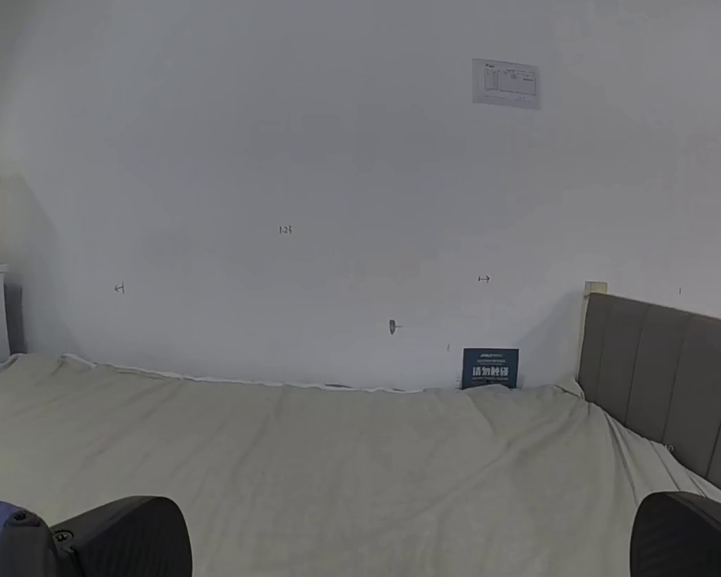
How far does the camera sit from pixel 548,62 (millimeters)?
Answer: 1081
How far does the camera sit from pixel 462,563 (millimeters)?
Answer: 408
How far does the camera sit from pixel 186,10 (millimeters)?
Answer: 1191
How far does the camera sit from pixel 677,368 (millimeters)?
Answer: 574
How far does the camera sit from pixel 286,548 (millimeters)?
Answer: 450
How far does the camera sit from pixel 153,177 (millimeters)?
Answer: 1247
